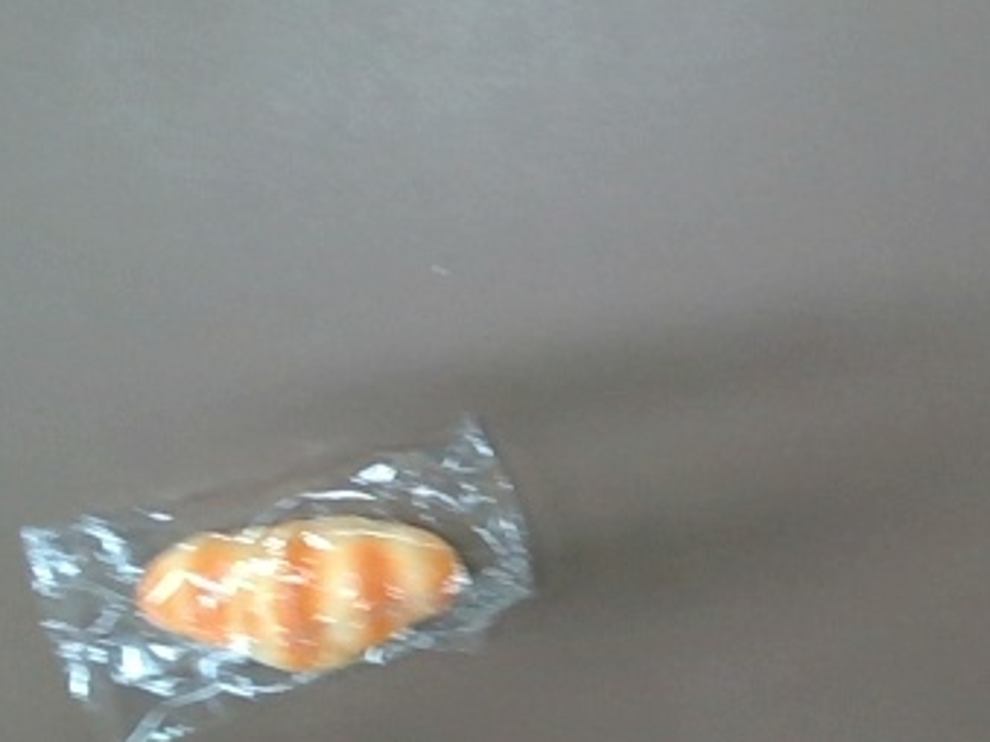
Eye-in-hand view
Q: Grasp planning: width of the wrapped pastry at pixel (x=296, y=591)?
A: 81 millimeters
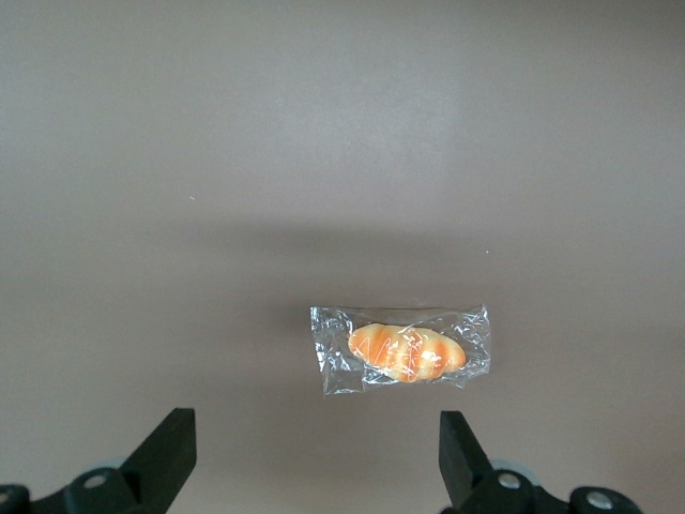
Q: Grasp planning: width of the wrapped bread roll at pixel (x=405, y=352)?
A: 62 millimeters
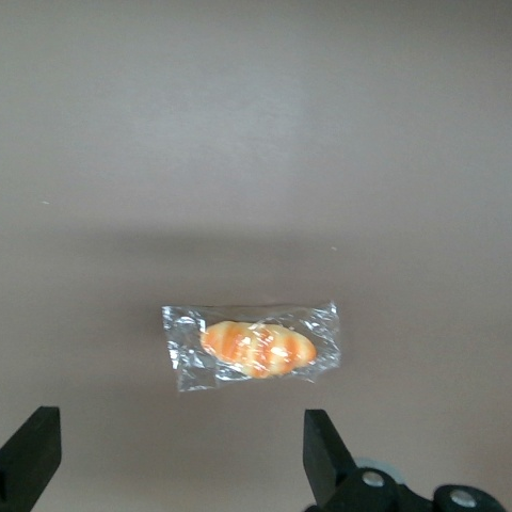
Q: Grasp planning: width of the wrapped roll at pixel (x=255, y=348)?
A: 63 millimeters
